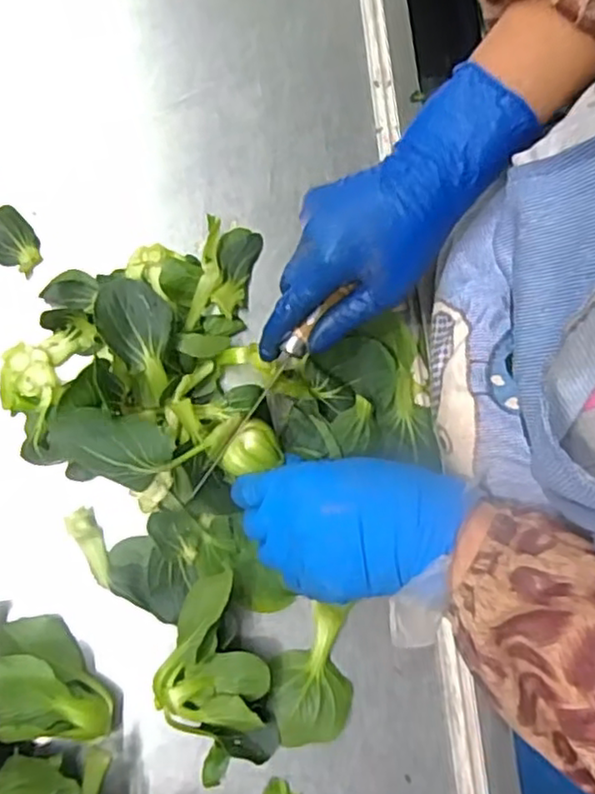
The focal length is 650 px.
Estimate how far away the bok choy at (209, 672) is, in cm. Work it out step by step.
Endpoints: (195, 582), (268, 758)
Physical size ≈ 10.9 cm
Size in pixels = sqrt((268 - 195)^2 + (758 - 582)^2) = 191 px
Distance from the camera = focal length * physical size / size in pixels = 650 * 10.9 / 191 = 37.1 cm
